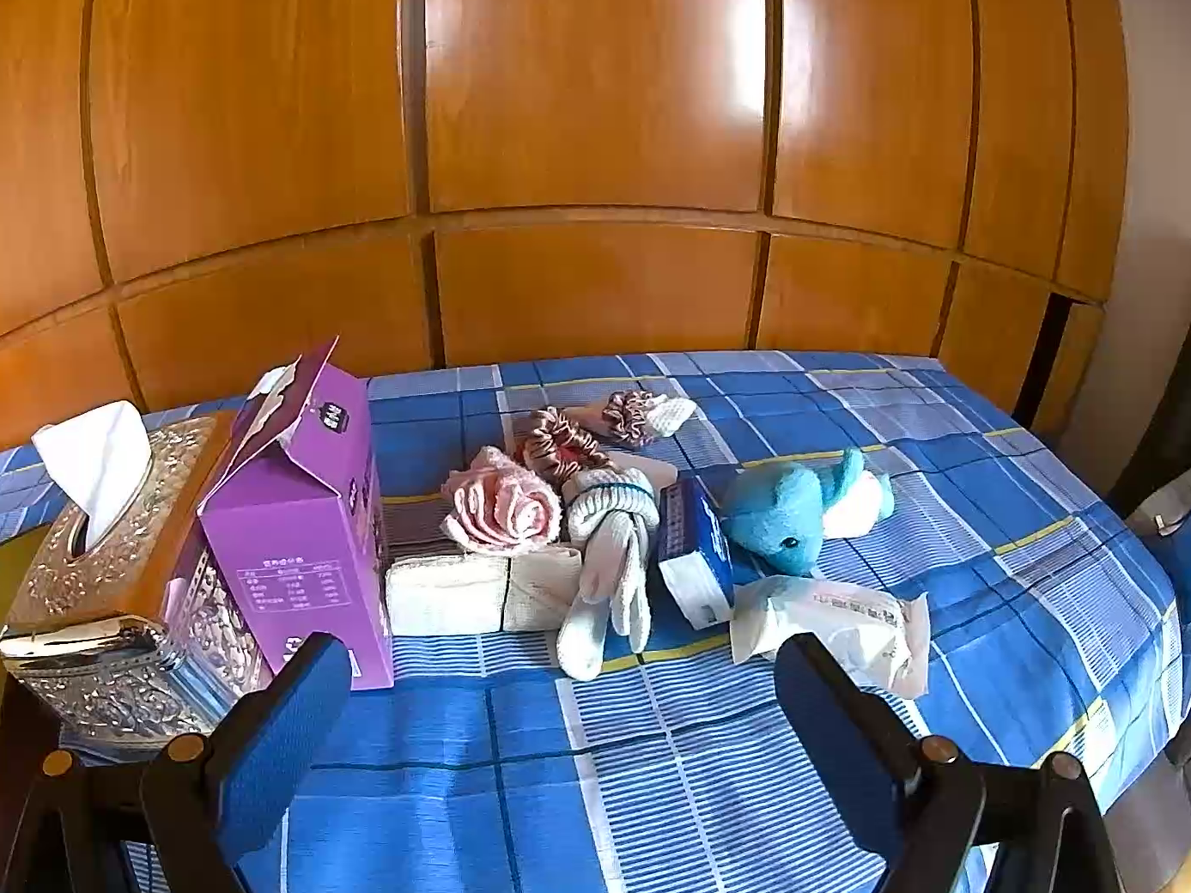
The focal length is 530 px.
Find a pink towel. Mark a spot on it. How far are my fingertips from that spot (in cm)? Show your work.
Where the fingertips would meet: pixel (567, 625), depth ≈ 12.9 cm
Pink towel: pixel (504, 506), depth ≈ 25.5 cm
Forward = object depth - fingertip depth = 25.5 - 12.9 = 12.6 cm
Right of the fingertips ≈ -2.9 cm
Down from the fingertips ≈ -2.4 cm
Straight-line distance = sqrt(forward^2 + right^2 + down^2) = sqrt(12.6^2 + (-2.9)^2 + (-2.4)^2) = 13.2 cm
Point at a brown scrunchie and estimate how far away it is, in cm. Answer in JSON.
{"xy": [562, 448], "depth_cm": 34.2}
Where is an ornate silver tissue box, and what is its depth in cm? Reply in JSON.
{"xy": [127, 634], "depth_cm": 13.7}
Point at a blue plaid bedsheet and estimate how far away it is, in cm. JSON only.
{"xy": [504, 828], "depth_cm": 18.1}
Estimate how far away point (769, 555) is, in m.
0.30
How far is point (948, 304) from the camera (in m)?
0.65
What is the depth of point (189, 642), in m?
0.16
